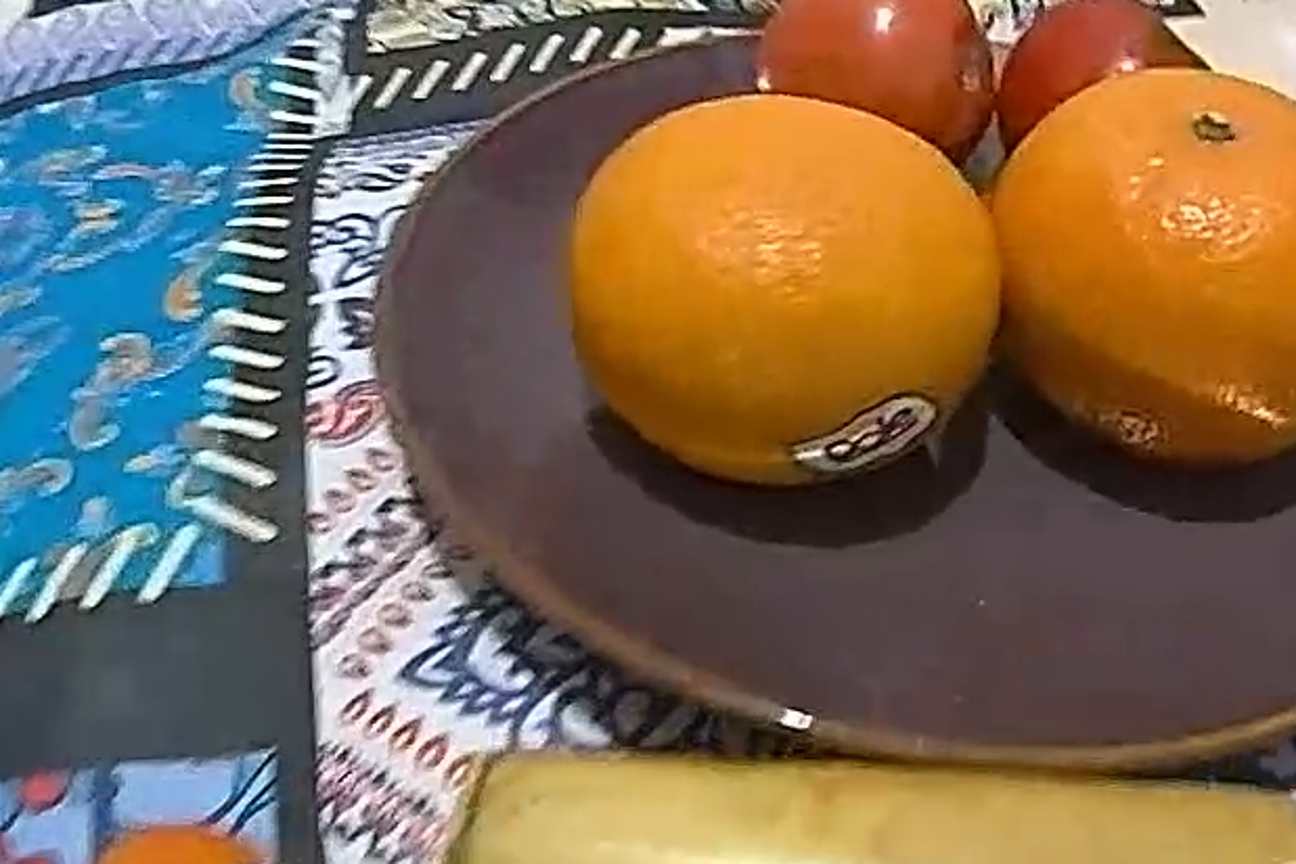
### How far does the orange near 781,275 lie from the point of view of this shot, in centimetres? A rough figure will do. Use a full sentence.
The range from the camera to the orange near 781,275 is 17 centimetres.

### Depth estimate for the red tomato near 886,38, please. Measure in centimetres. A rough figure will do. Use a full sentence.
In this image, the depth of the red tomato near 886,38 is roughly 23 centimetres.

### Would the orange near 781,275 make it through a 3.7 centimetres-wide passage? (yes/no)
No.

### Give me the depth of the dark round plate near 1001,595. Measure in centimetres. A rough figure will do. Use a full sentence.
The dark round plate near 1001,595 sits 19 centimetres from the camera.

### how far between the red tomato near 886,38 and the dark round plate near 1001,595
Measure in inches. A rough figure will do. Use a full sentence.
Between the red tomato near 886,38 and the dark round plate near 1001,595, the distance is 4 inches.

